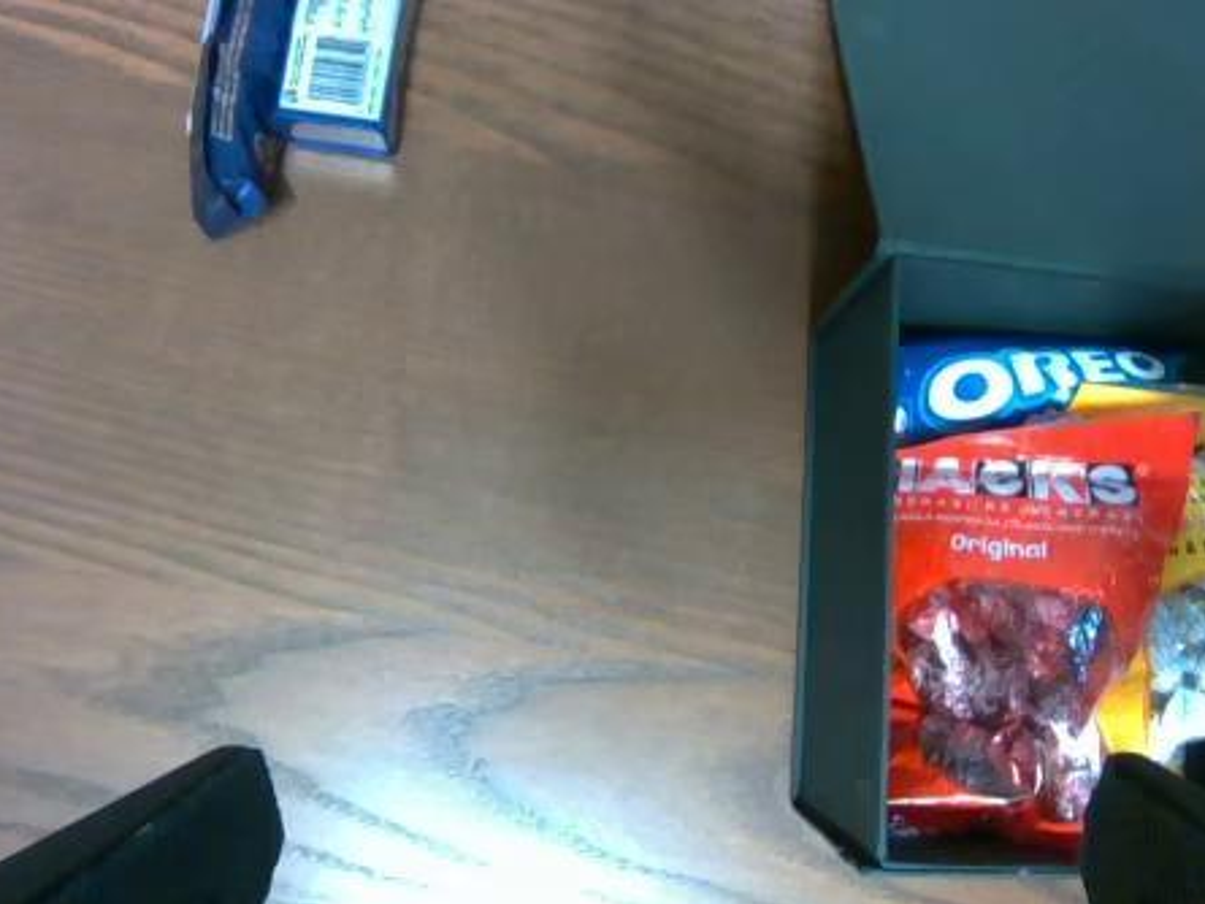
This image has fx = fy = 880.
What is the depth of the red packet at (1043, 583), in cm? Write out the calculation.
True span: about 13.2 cm
Opposite edges: (1037, 842), (1048, 425)
Span in pixels = sqrt((1048 - 1037)^2 + (842 - 425)^2) = 417 px
Distance = focal length * true span / span in pixels = 880 * 13.2 / 417 = 27.9 cm
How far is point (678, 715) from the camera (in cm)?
32.0
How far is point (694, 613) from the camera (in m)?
0.325
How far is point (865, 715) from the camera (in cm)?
25.6
